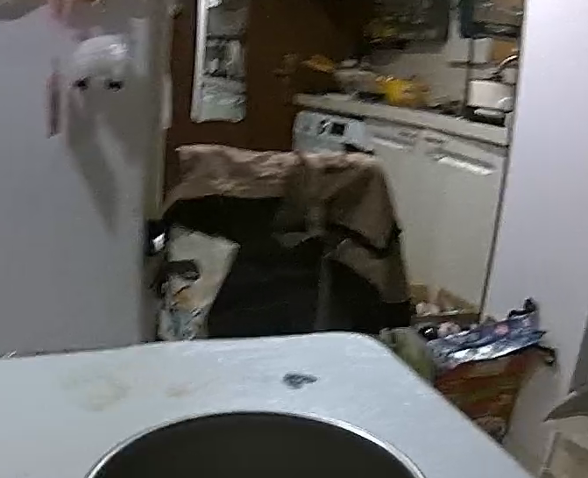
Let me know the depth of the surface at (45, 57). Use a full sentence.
In this image, the depth of the surface at (45, 57) is roughly 0.992 m.

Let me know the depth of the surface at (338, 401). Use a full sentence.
In this image, the depth of the surface at (338, 401) is roughly 0.474 m.

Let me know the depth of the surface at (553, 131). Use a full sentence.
In this image, the depth of the surface at (553, 131) is roughly 1.628 m.

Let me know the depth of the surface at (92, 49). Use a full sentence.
In this image, the depth of the surface at (92, 49) is roughly 0.996 m.

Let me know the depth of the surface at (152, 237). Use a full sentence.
In this image, the depth of the surface at (152, 237) is roughly 1.162 m.

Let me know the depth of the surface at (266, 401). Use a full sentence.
In this image, the depth of the surface at (266, 401) is roughly 0.463 m.

